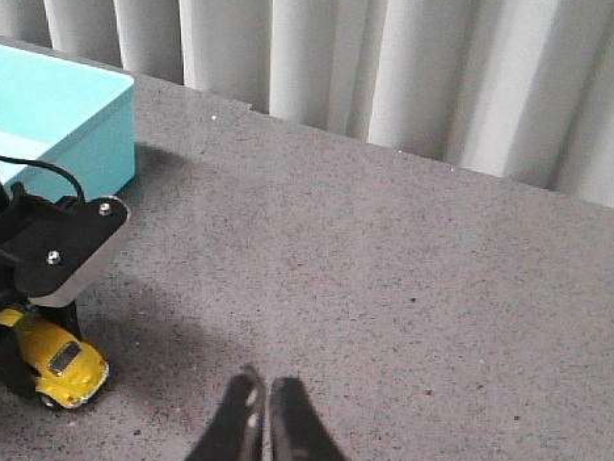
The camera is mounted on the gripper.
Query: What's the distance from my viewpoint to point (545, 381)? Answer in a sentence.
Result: I'd say 0.475 metres.
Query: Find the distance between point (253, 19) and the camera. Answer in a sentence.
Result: Point (253, 19) sits about 0.712 metres away.
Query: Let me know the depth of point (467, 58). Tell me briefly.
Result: Looks like 0.651 metres.
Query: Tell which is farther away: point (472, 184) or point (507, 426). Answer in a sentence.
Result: Point (472, 184) is further away.
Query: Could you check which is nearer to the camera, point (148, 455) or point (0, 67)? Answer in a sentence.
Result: It looks like point (148, 455) is nearer.
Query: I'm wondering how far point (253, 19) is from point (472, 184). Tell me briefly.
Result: Straight line: 0.297 metres.
